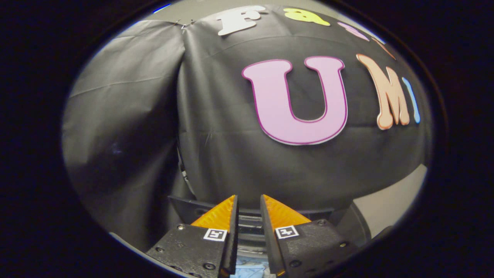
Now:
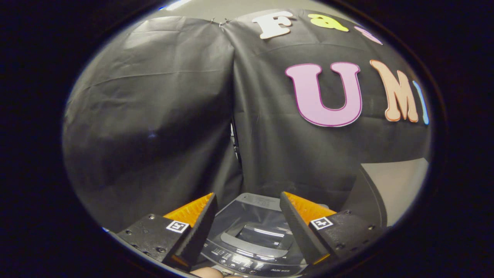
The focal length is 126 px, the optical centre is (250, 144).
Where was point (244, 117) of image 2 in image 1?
[188, 140]
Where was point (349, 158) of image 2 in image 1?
[332, 181]
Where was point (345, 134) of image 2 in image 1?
[324, 151]
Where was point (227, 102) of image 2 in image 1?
[168, 120]
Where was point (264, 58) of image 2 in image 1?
[219, 59]
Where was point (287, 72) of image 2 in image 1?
[244, 73]
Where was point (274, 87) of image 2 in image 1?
[227, 95]
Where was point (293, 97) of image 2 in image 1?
[253, 106]
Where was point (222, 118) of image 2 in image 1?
[163, 142]
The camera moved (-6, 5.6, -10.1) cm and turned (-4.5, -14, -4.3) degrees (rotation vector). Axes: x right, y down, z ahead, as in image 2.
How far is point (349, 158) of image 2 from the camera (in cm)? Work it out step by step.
In image 1: (332, 181)
Lens distortion: too large to triangulate
Depth by eye ≈ 31.5 cm
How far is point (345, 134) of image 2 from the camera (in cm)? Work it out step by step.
In image 1: (324, 151)
Lens distortion: too large to triangulate
Depth by eye ≈ 31.8 cm
